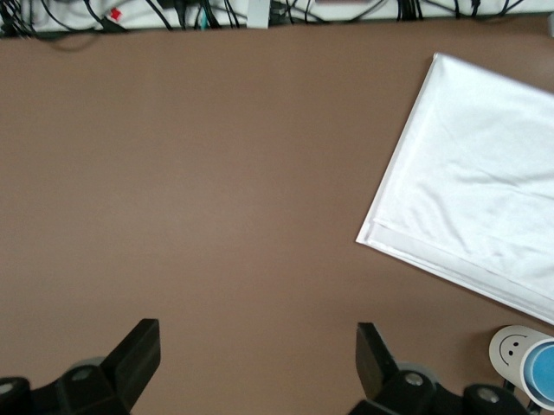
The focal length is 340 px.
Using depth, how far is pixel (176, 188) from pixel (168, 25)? My estimate is 303 mm.
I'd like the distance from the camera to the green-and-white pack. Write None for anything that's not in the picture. None
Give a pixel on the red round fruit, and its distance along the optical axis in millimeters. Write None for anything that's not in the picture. None
